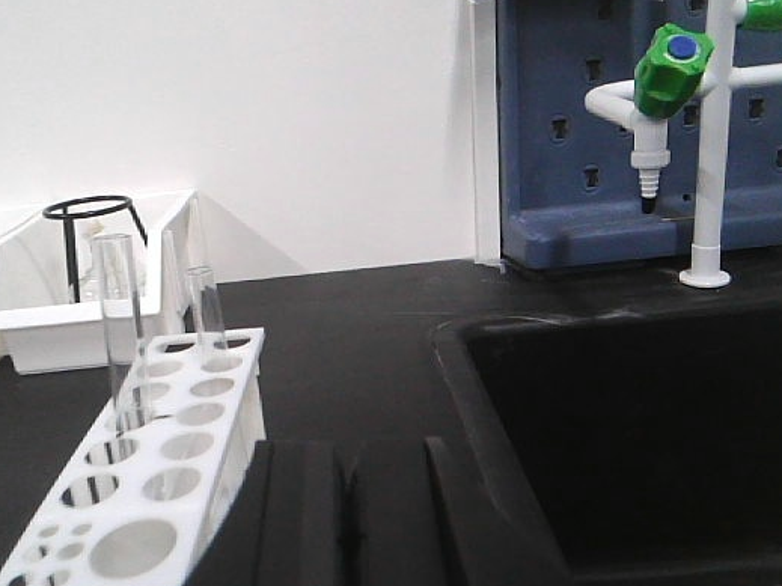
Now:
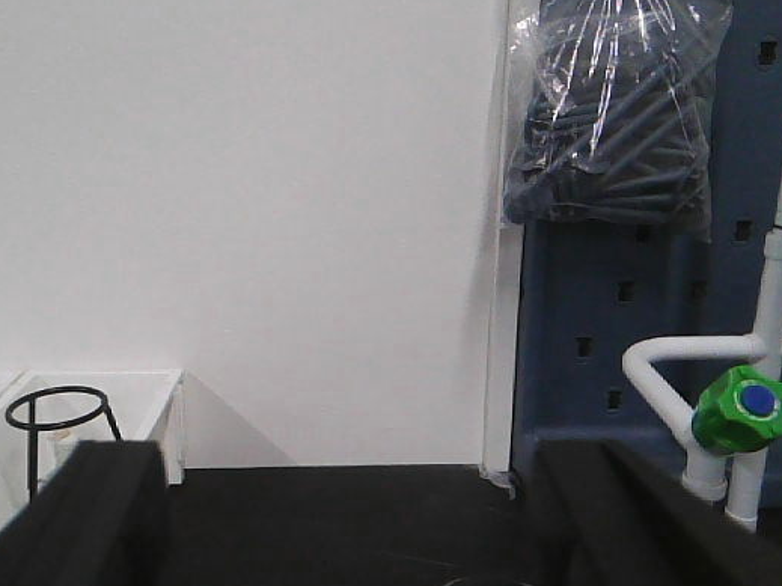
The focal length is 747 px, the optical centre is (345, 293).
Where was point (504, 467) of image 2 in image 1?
[495, 255]
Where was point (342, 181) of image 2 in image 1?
out of view
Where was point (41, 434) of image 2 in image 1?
[76, 227]
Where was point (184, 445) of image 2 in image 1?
[206, 259]
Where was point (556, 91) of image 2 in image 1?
out of view
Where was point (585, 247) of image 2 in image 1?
[552, 29]
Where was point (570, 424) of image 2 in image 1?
[552, 204]
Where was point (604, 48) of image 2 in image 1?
out of view
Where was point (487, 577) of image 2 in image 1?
[480, 316]
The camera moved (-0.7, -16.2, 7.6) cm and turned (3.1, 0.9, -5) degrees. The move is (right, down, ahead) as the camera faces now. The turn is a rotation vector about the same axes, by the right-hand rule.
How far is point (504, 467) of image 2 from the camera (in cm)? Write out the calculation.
In image 1: (495, 255)
Lens distortion: small
Corrected for the turn = (495, 255) rotated by (-3.1, -0.9, 5) degrees = (484, 308)
Parallax in y = 308 - 467 = -159 px
Pixels from centre = 308 - 293 = 15 px
Depth = (focal length · move down - pixels from centre · move ahead) / parallax = (747 · (-16.2) - 15 · 7.6) / (-159) = (-12101.4 - 114) / (-159) = -12215.4 / (-159) = 76.8 cm
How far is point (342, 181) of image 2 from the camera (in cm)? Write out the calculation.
In image 1: out of view, so can't triangulate
Depth ≈ 70.9 cm
